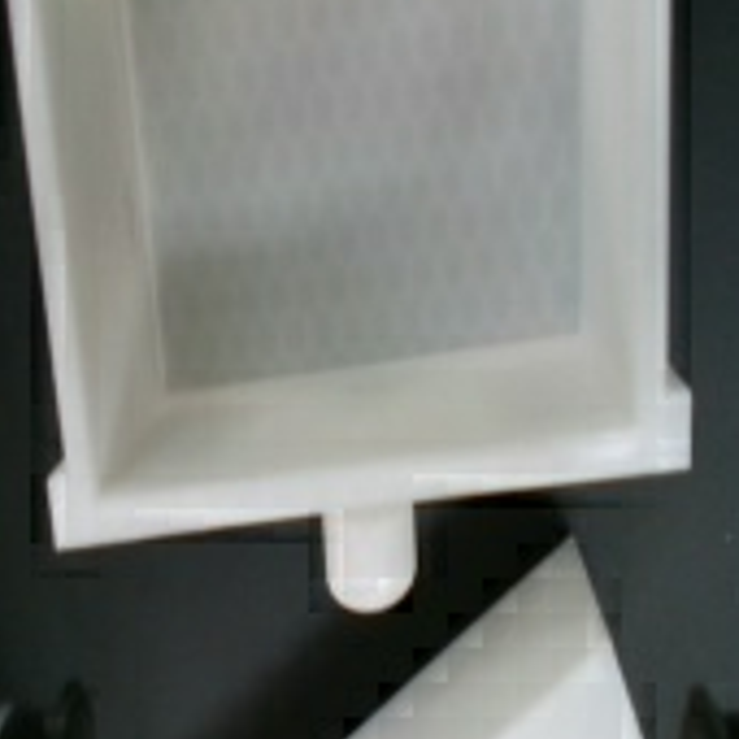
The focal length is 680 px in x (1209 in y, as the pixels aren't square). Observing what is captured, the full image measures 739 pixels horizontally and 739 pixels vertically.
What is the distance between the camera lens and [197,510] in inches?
4.57

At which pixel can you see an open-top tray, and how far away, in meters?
(358, 223), 0.156 meters

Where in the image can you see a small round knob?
(371,562)

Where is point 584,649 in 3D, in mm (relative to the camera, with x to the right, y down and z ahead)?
(43, 32, 138)

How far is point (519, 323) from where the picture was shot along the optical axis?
0.16 m

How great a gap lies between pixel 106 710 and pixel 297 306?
0.08 meters

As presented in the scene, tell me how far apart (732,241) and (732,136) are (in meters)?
0.01

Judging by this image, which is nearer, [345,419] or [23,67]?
[23,67]

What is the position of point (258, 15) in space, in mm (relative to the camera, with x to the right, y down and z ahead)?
(-24, -43, 150)

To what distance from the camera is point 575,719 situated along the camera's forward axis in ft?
0.45

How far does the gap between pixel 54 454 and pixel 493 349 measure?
0.11 meters

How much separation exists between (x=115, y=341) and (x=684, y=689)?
13.9 centimetres

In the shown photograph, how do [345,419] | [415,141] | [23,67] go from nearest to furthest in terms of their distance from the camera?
[23,67]
[345,419]
[415,141]

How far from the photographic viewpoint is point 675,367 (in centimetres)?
15.8

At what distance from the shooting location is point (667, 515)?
16.3 cm

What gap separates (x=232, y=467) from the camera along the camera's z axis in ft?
0.40

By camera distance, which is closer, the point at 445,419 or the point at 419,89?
the point at 445,419

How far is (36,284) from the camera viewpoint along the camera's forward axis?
16.0 cm

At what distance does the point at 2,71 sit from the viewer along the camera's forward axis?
0.15 metres
